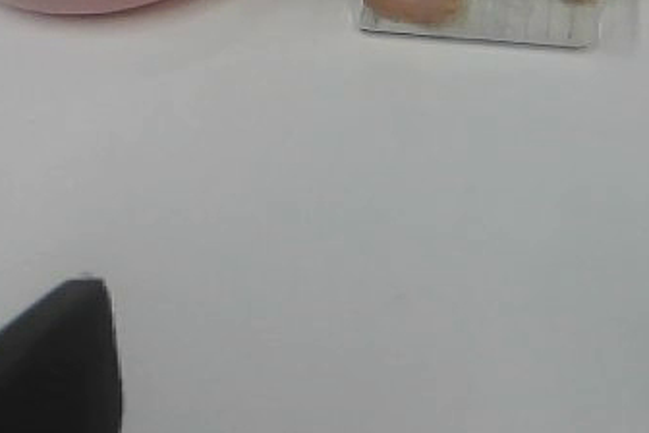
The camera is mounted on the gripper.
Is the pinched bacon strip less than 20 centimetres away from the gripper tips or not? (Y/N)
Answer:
N.
